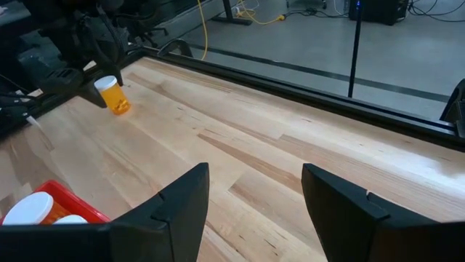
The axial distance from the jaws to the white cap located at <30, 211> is 0.099m.
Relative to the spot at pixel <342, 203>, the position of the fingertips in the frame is higher.
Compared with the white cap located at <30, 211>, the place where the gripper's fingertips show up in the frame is higher.
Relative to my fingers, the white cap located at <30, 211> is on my left.
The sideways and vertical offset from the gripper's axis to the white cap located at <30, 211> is 0.222m left and 0.105m down.
